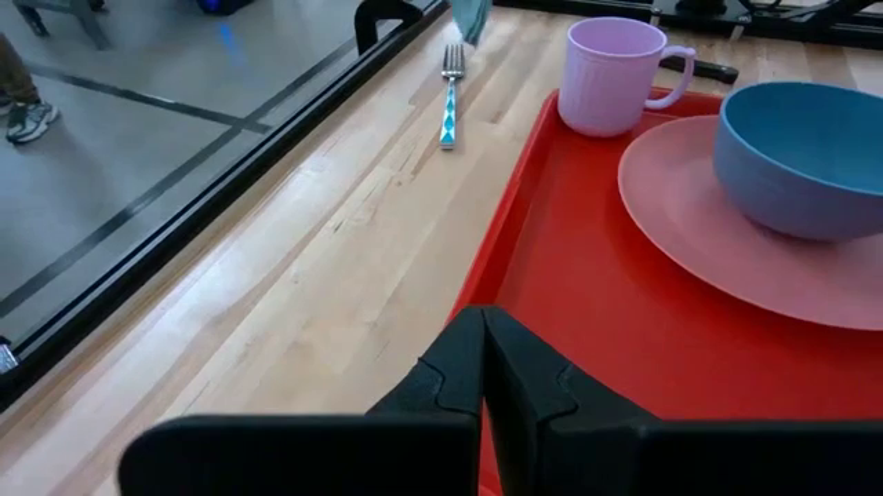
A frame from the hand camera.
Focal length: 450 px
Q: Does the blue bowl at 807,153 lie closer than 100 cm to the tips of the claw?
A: Yep.
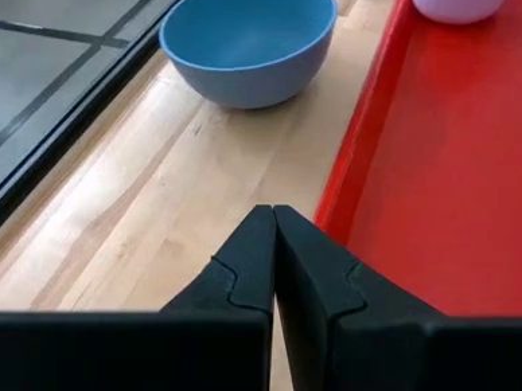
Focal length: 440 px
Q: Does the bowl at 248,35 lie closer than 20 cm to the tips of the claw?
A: Nope.
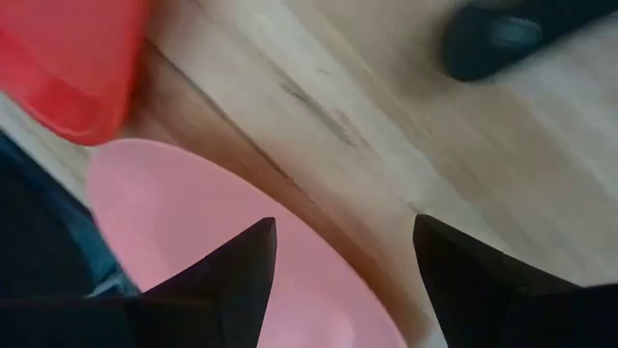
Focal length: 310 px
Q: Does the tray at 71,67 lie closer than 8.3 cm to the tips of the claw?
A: Nope.
